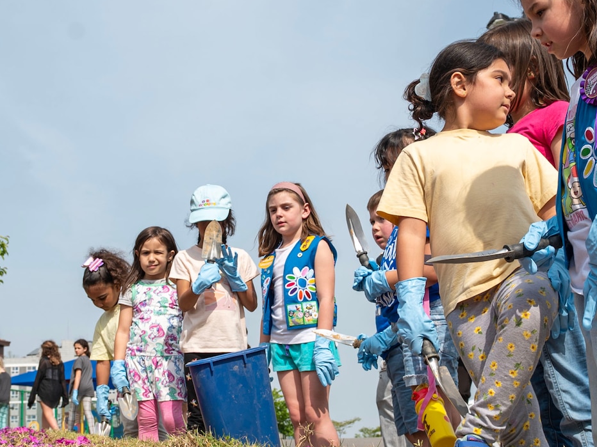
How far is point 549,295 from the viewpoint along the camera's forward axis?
3.89 metres

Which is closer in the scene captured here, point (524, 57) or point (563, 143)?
point (563, 143)

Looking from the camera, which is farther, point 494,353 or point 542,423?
point 542,423

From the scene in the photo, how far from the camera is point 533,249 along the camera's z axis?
382cm

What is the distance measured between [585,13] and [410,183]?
116 centimetres

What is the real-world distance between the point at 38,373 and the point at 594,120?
12572mm

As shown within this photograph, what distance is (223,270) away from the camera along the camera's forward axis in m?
6.81

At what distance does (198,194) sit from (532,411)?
12.7 feet

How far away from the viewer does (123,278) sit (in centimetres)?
908

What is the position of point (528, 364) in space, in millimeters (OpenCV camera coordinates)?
(1031, 641, 3759)

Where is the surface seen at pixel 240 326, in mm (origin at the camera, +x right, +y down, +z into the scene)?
(-503, 889, 6884)

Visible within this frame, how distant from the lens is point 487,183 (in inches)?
165

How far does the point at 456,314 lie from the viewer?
4.18 metres

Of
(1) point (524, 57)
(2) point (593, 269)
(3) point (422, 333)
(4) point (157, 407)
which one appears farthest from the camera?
(4) point (157, 407)

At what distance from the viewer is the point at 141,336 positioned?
7093 mm

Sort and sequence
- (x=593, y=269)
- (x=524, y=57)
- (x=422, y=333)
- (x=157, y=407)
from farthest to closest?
(x=157, y=407), (x=524, y=57), (x=422, y=333), (x=593, y=269)

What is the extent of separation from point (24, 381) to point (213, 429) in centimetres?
2436

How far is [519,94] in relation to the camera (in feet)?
16.8

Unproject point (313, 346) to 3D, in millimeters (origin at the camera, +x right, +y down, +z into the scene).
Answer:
(103, 895, 5861)

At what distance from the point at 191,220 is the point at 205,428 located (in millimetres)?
1792

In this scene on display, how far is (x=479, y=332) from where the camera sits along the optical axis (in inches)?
160

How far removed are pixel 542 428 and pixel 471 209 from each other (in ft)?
4.52
